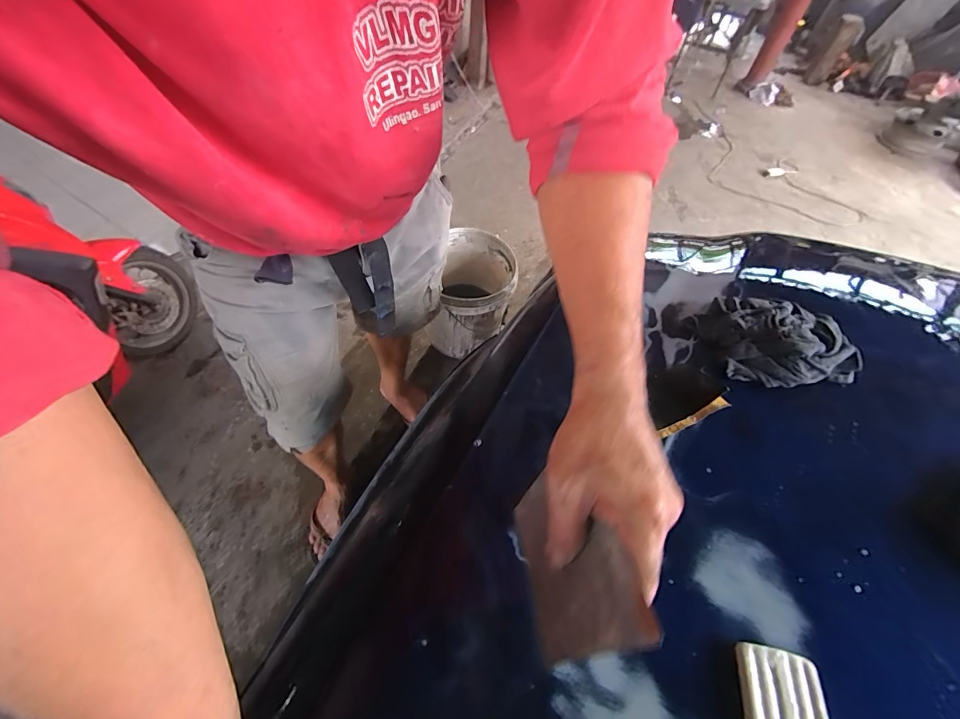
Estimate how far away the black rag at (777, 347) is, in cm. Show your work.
Endpoints: (696, 339), (858, 348)
Physical span ≈ 19.8 cm
Span in the image = √((858 − 696)² + (348 − 339)²) = 162 px
Focal length ≈ 400 px
Distance = focal length × physical span / span in the image = 400 × 19.8 / 162 = 48.9 cm
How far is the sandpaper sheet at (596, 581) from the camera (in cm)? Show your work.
Endpoints: (542, 472), (582, 659)
Physical span ≈ 13.3 cm
Span in the image = √((582 − 542)² + (659 − 472)²) = 191 px
Distance = focal length × physical span / span in the image = 400 × 13.3 / 191 = 27.9 cm
